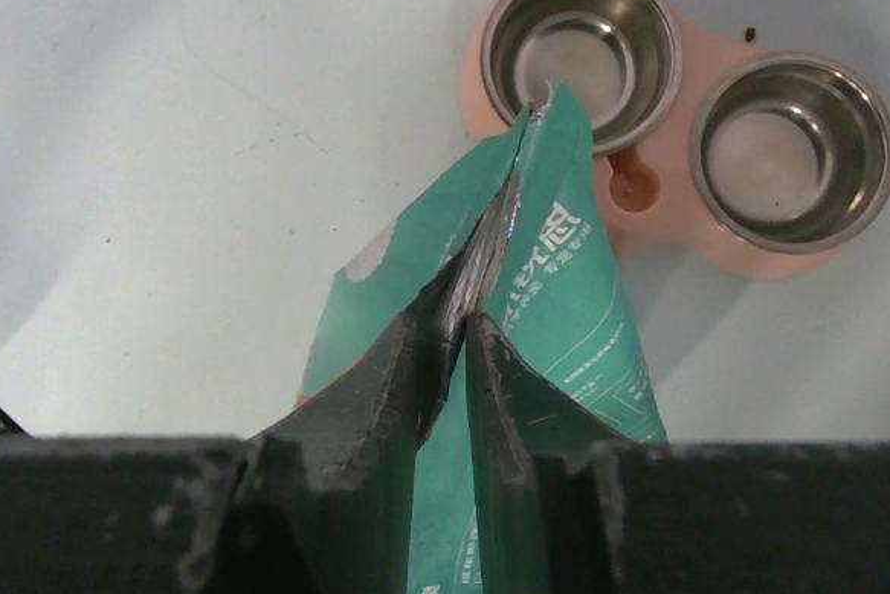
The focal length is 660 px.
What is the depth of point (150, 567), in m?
0.031
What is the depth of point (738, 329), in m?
0.476
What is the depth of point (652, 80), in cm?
45.2
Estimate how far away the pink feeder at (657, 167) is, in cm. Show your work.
True span ~ 16.0 cm
Opposite edges: (621, 253), (714, 35)
Apparent span = sqrt((714 - 621)**2 + (253 - 35)**2) = 237 px
Depth = focal length * true span / apparent span = 660 * 16.0 / 237 = 44.6 cm
